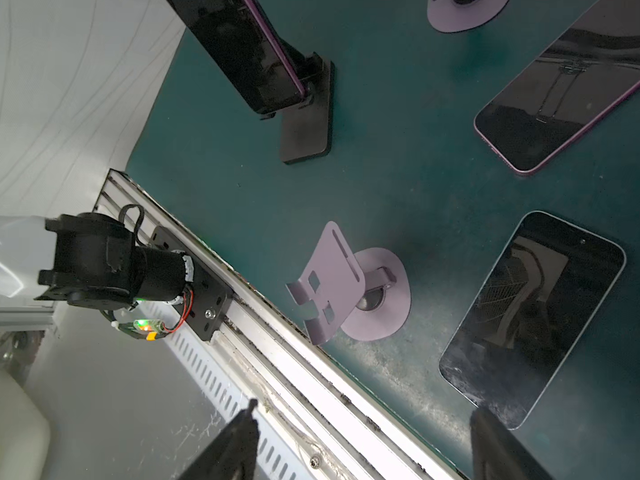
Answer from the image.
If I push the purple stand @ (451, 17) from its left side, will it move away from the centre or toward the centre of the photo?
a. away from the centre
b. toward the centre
a
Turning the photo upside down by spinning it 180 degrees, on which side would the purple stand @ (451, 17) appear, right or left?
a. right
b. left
b
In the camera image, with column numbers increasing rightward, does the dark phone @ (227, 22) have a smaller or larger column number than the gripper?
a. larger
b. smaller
b
